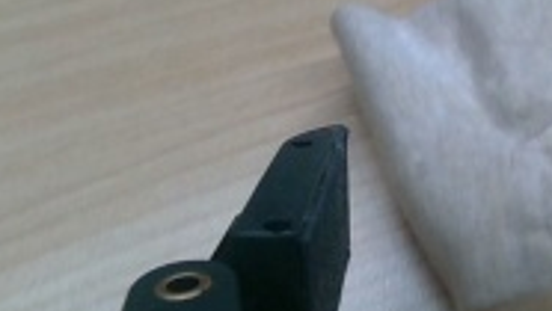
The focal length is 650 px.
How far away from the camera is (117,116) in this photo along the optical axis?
20.1cm

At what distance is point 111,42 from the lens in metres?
0.221

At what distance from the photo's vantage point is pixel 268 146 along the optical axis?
0.605 feet

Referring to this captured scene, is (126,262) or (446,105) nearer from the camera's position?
(446,105)

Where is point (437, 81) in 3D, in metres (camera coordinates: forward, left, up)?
(0.155, -0.040, 0.018)

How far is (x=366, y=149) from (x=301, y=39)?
4.8 centimetres

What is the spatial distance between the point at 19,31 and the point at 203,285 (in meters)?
0.185

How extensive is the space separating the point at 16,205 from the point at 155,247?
4.3cm

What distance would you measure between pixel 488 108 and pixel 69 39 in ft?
0.459

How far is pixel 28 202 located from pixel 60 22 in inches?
2.78

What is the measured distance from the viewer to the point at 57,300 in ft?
0.558

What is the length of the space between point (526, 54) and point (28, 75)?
152mm

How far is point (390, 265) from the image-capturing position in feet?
0.510

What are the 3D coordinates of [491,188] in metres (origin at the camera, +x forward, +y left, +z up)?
(0.141, -0.049, -0.008)

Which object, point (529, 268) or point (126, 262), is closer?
point (529, 268)

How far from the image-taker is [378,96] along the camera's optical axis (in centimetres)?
15.8

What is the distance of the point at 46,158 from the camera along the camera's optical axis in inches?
7.78

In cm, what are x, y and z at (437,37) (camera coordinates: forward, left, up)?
(16.5, -4.3, 3.1)

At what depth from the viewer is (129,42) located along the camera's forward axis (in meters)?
0.219

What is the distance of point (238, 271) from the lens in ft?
0.253
